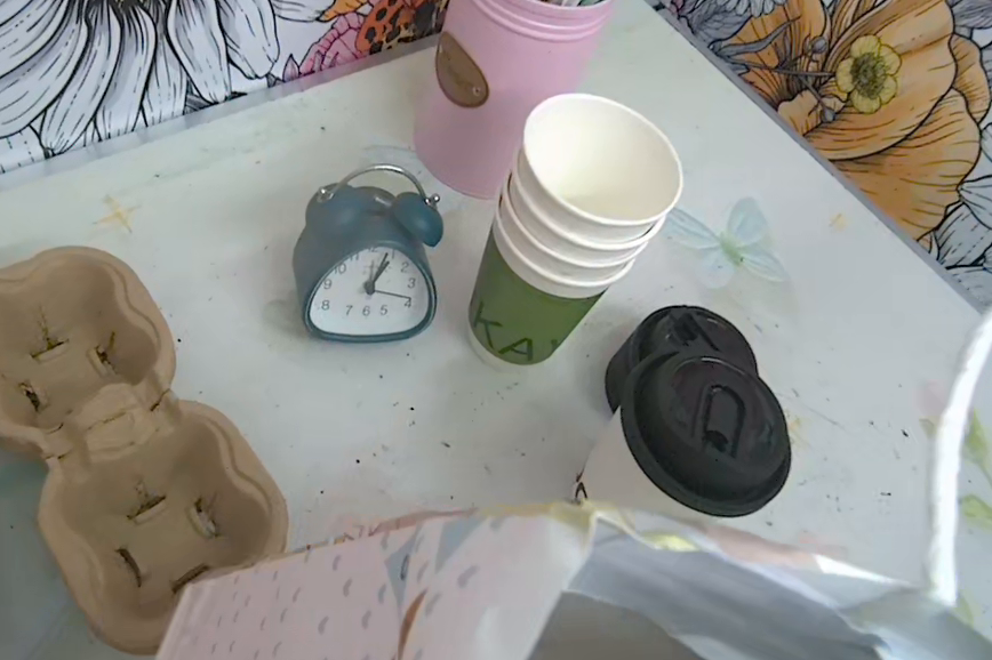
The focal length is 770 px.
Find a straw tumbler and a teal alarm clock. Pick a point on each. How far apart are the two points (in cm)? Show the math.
Straw tumbler: at (519, 47), depth ≈ 49.5 cm
Teal alarm clock: at (366, 289), depth ≈ 46.9 cm
Offset in the image plane ≈ 17.8 cm
Depth offset = 49.5 − 46.9 = 2.6 cm
Straight-line distance = √(offset in the image plane² + depth offset²) = √(17.8² + 2.6²) = 18.0 cm
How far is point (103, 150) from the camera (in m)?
0.57
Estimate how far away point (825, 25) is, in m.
0.74
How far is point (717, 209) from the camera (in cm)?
65.0
